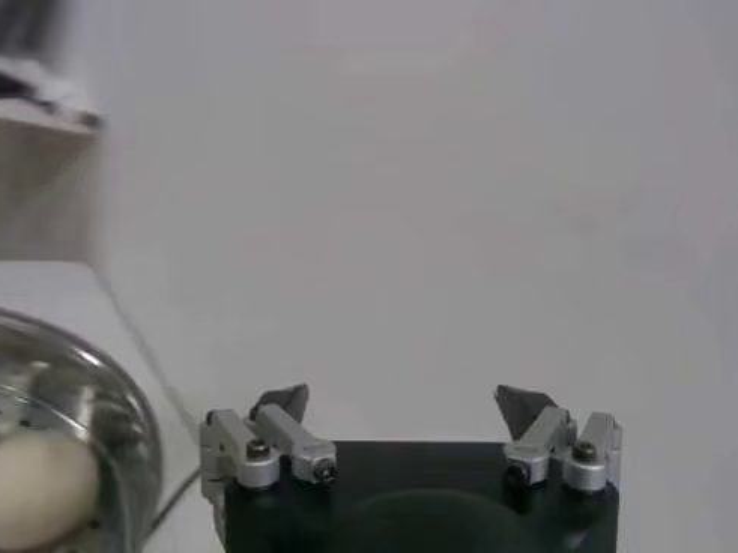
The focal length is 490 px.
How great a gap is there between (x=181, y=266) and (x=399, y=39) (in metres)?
0.420

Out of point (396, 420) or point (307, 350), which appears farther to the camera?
point (307, 350)

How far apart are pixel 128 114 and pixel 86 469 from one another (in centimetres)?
60.0

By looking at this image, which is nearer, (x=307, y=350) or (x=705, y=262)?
(x=705, y=262)

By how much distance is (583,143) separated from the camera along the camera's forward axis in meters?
0.311

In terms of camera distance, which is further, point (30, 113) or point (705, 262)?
point (30, 113)

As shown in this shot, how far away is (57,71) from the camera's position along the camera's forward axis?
3.084 ft

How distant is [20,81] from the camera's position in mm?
786

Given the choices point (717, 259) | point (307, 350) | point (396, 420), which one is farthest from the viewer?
point (307, 350)

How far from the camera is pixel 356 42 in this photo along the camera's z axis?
0.445 metres

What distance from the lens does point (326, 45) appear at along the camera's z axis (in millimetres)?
472

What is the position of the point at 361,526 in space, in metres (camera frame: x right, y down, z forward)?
(-0.002, 0.064, 0.125)

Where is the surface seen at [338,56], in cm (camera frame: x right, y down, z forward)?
(-2.8, -20.6, 46.0)

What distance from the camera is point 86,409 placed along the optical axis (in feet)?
1.235

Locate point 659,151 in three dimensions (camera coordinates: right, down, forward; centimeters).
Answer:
(17.0, -7.3, 28.3)

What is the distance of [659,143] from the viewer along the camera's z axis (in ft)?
0.928

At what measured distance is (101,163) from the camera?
32.54 inches

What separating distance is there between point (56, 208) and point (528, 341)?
94.1 centimetres

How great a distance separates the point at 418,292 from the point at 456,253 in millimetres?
47

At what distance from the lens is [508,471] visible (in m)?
0.146

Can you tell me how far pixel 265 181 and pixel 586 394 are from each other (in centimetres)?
38.8

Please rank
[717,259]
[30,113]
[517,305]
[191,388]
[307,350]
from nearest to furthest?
1. [717,259]
2. [517,305]
3. [307,350]
4. [191,388]
5. [30,113]

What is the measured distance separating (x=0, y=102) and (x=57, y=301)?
303 millimetres
